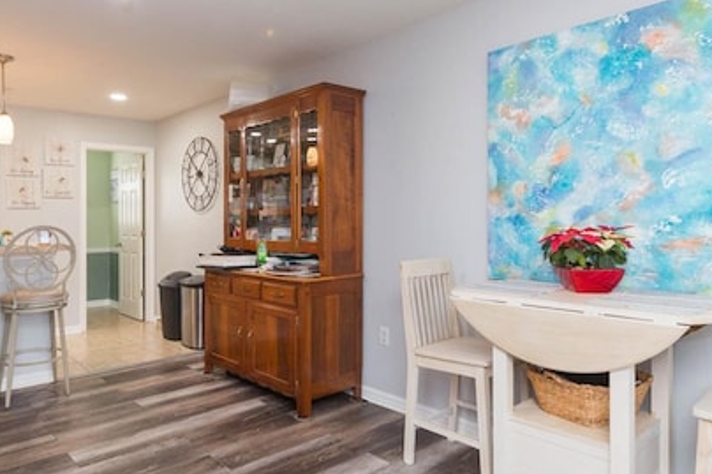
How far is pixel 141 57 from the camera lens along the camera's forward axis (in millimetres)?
3453

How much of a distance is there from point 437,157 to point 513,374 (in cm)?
126

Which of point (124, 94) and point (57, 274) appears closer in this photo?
point (57, 274)

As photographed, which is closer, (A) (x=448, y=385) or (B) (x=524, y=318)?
(B) (x=524, y=318)

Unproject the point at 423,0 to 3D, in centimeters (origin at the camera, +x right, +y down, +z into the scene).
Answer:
(35, -125, 279)

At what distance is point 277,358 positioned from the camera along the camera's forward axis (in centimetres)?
323

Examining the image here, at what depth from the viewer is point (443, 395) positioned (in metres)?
3.05

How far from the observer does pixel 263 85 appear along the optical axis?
4100 mm

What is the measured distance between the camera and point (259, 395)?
3.39m

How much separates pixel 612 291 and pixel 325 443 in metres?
1.55

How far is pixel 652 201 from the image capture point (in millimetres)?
2235

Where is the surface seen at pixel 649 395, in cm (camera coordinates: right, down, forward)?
(115, 63, 219)

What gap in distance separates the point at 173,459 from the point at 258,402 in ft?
2.79

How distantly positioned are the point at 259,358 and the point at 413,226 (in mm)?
1317

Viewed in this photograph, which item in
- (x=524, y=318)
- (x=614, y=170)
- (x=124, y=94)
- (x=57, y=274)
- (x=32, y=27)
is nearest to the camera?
(x=524, y=318)

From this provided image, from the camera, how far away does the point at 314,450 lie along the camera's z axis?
262 cm

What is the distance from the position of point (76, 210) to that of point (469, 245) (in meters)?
4.19

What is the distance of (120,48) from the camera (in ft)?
10.7

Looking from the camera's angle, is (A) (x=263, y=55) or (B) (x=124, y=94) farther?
(B) (x=124, y=94)

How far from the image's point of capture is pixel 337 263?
10.7 ft

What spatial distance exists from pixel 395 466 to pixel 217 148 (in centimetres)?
333

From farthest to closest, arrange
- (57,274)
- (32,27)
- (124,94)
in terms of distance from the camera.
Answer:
(124,94) → (57,274) → (32,27)

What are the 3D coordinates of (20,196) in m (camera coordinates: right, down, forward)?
(-3.30, -0.40, 4.76)
